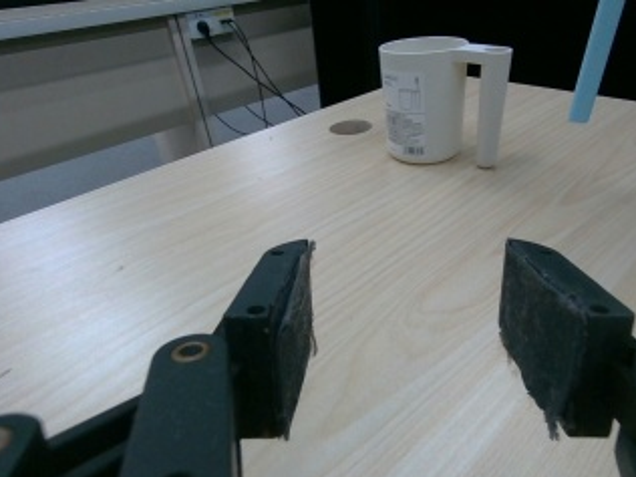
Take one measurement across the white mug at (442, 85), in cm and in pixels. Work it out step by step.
True size ≈ 11.3 cm
Edge pixels: (438, 161), (445, 37)
Size in pixels = √((445 - 438)² + (161 - 37)²) = 124 px
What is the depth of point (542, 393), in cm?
8.3
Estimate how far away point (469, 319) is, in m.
0.236
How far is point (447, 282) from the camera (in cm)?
26.3
